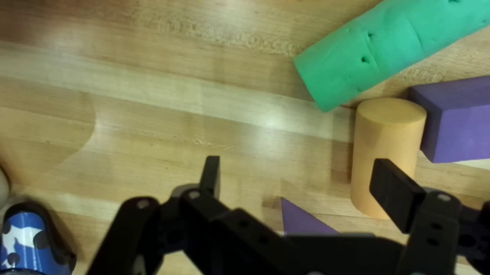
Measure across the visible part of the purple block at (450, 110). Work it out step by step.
Actual size ≈ 5.0 cm
Opposite edges: (448, 81), (456, 161)
Size in pixels = √((456 − 448)² + (161 − 81)²) = 80 px
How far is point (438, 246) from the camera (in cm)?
8.2
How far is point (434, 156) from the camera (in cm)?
16.1
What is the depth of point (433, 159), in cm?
16.3
